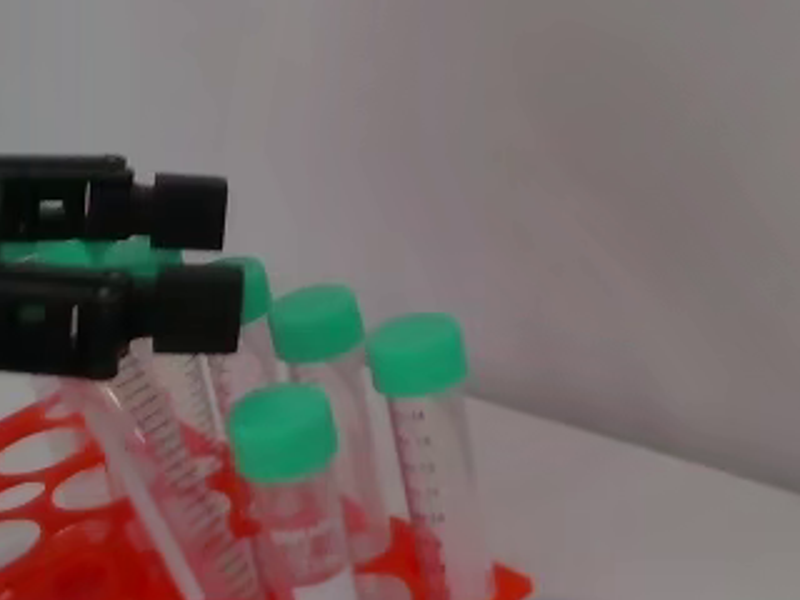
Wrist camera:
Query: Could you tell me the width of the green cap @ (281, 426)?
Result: 2.2 cm
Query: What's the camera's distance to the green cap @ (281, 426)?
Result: 32.9 cm
